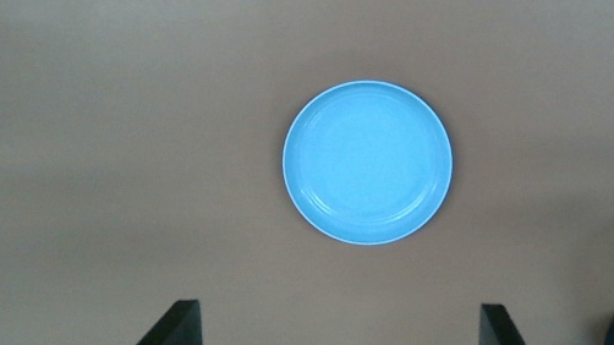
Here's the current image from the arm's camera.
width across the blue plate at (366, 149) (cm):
20.1
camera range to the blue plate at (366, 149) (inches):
22.4
